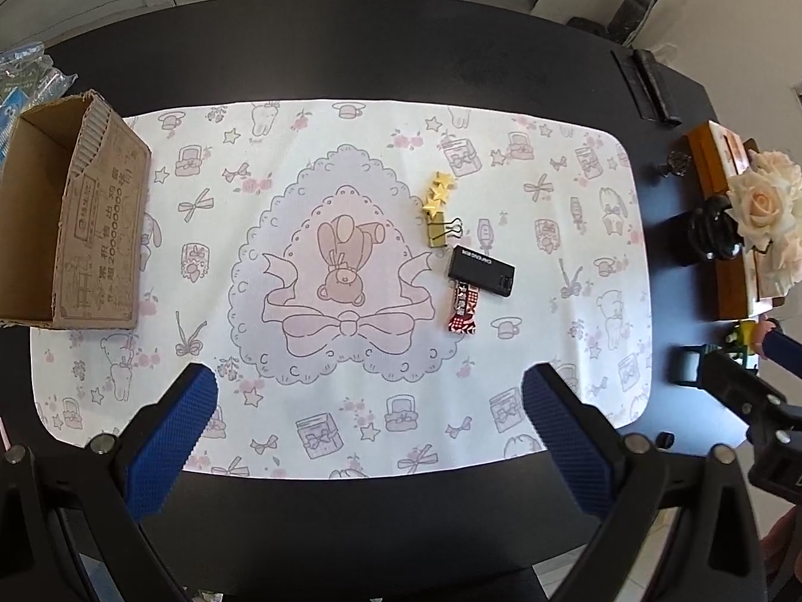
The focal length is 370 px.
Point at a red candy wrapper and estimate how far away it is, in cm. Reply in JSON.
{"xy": [465, 297], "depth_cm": 34.5}
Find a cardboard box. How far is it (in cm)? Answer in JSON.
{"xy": [72, 181], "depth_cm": 20.9}
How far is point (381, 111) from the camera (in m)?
0.381
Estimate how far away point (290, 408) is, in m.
0.320
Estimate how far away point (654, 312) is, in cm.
37.8
